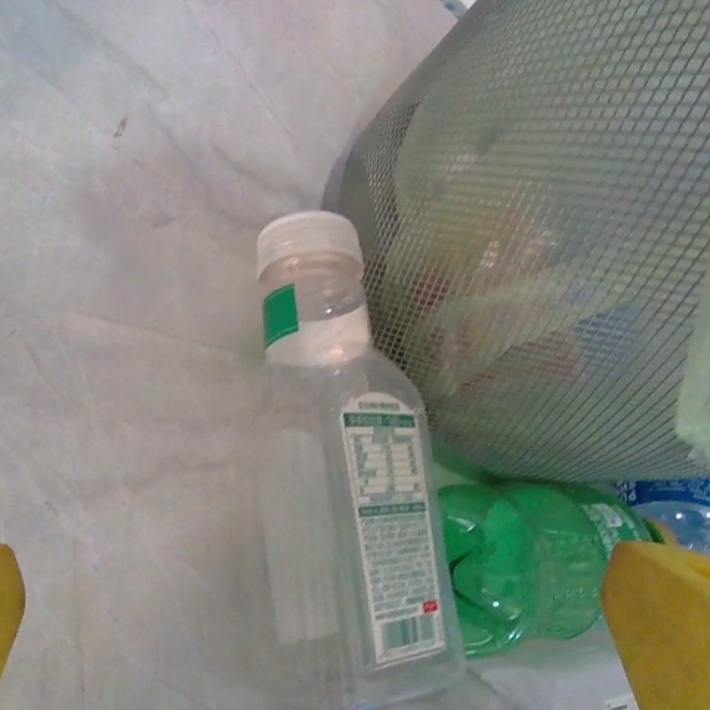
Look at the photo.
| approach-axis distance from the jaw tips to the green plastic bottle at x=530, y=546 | 9.4cm |
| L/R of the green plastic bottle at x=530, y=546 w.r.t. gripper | right |
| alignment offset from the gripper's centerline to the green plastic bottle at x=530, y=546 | right by 8.3cm and down by 8.5cm |
